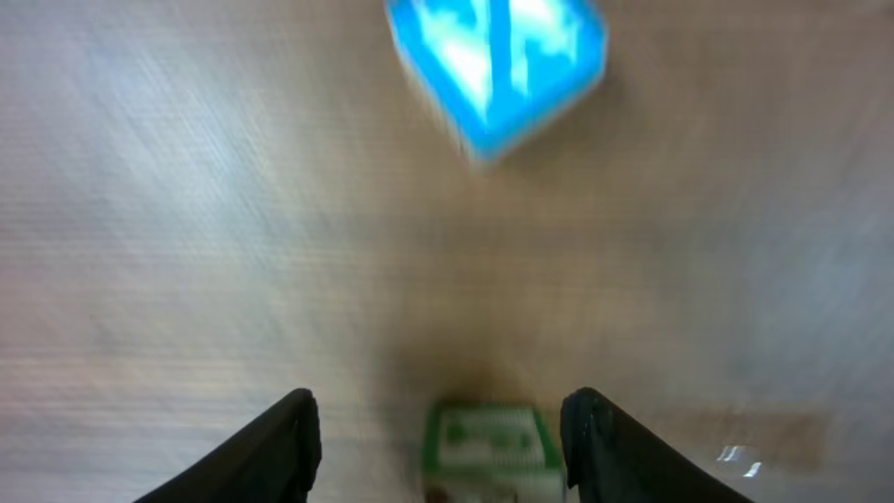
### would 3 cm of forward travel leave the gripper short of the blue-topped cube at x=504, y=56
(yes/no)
no

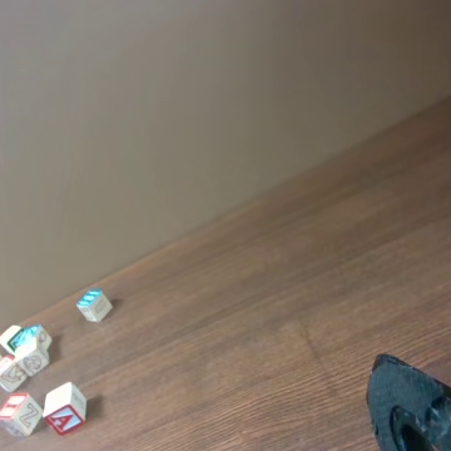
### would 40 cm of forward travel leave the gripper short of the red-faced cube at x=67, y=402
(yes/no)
no

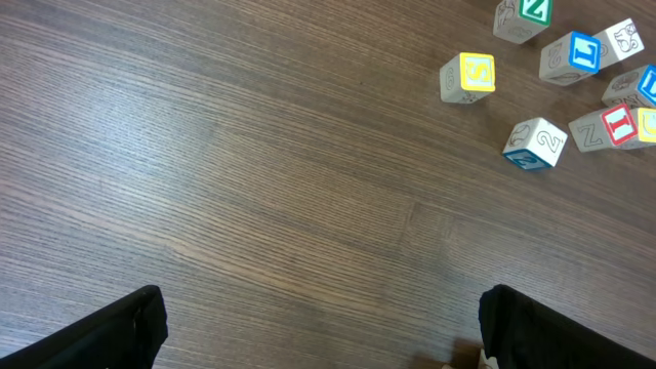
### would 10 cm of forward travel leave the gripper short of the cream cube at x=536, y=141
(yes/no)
yes

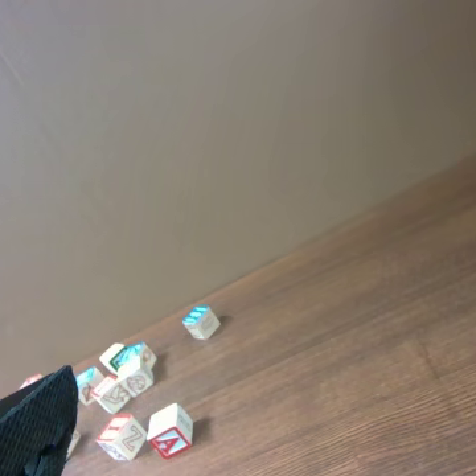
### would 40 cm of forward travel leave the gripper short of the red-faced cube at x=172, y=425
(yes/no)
no

